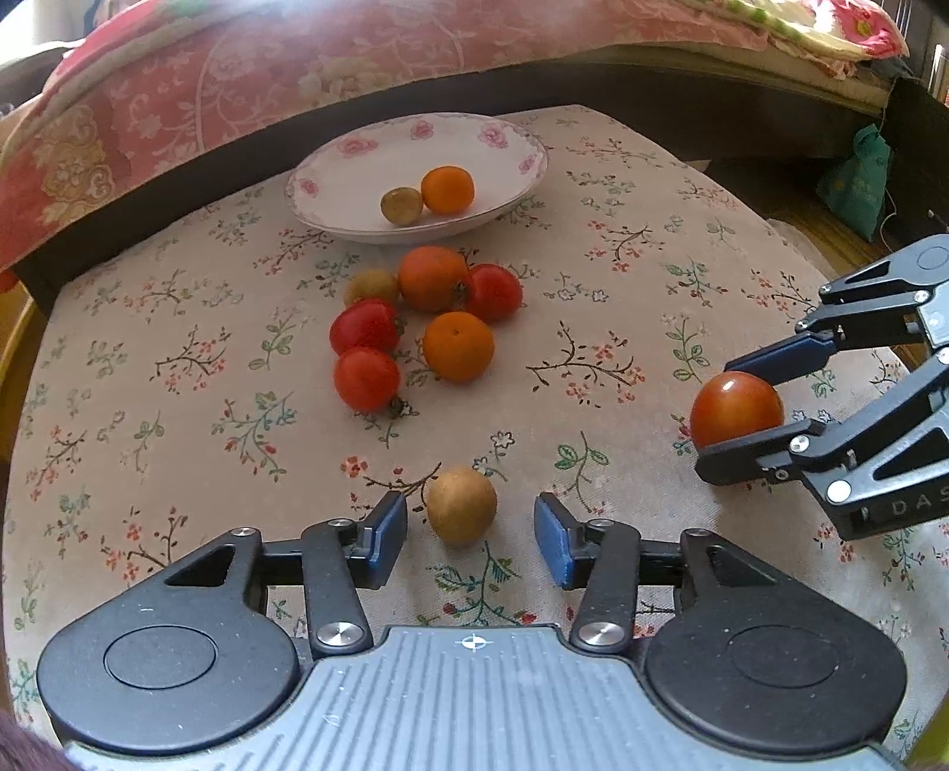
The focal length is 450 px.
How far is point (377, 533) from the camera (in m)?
0.11
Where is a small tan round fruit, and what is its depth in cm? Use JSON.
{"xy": [459, 499], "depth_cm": 14.9}
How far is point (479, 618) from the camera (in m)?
0.14
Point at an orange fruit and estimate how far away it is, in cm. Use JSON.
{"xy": [459, 341], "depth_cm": 18.9}
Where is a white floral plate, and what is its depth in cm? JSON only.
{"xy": [334, 191], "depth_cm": 28.9}
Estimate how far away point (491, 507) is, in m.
0.15
